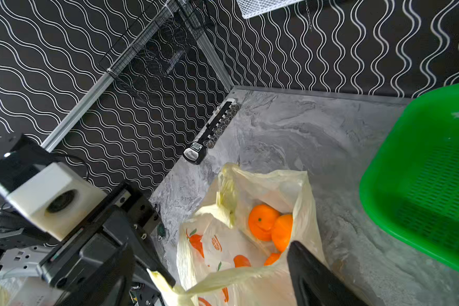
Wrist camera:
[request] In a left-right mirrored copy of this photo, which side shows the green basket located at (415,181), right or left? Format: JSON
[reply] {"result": "left"}
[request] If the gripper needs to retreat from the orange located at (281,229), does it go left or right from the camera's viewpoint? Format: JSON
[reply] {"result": "left"}
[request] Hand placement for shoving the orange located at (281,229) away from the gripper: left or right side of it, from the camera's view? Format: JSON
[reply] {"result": "left"}
